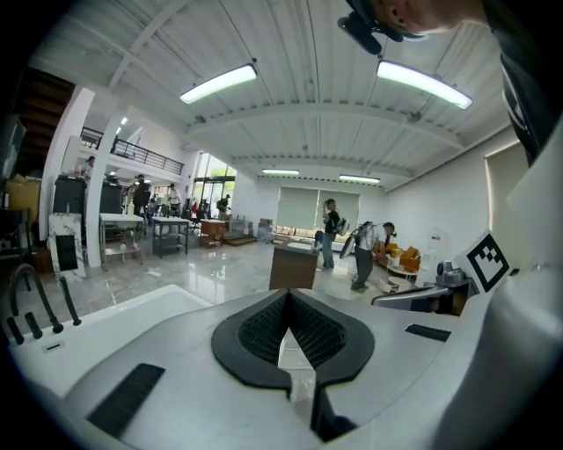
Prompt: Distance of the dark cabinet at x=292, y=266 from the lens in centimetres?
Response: Depth: 133 centimeters.

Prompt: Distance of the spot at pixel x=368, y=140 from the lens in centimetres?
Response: Depth: 220 centimeters.

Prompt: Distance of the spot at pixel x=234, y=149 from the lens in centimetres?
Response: Depth: 338 centimeters.

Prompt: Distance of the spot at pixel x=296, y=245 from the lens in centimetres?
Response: Depth: 165 centimeters.

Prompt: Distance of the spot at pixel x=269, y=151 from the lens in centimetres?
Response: Depth: 338 centimeters.

